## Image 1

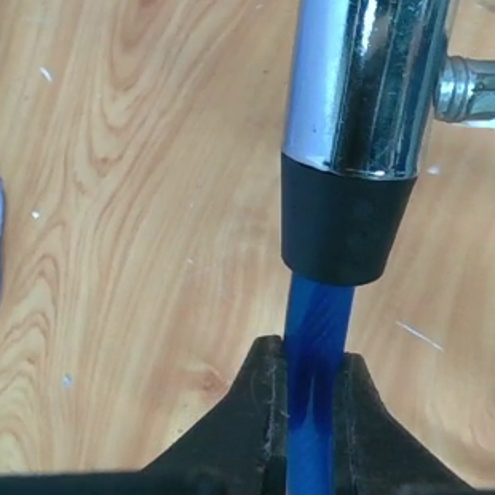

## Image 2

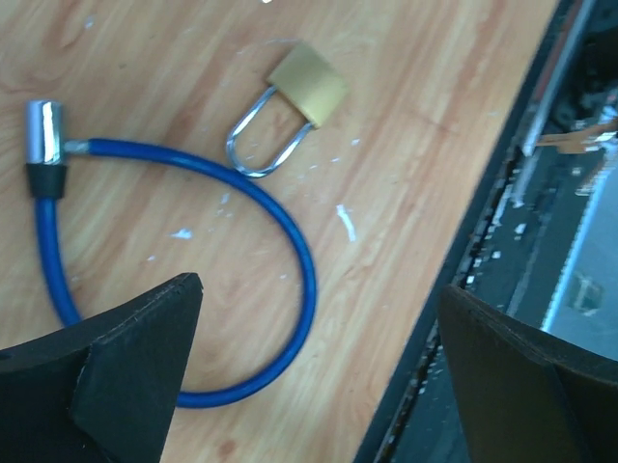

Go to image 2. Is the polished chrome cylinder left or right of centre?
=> left
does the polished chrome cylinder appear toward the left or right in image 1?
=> right
